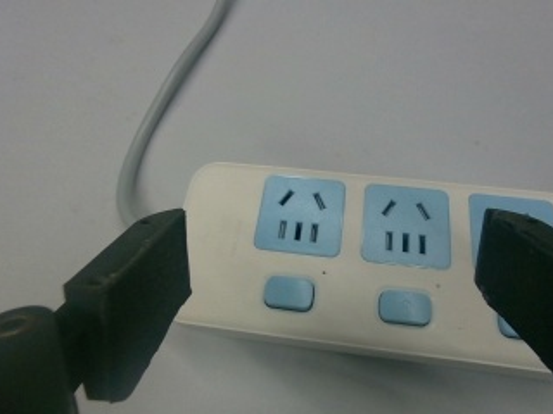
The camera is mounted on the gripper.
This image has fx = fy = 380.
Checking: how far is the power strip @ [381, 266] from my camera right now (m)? 0.141 m
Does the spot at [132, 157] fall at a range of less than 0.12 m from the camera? no
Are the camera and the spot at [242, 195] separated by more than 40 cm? no
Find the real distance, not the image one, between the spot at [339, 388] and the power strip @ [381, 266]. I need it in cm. 5.4 cm
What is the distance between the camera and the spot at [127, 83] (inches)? 9.3 in
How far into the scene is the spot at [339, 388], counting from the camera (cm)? 15.0 cm
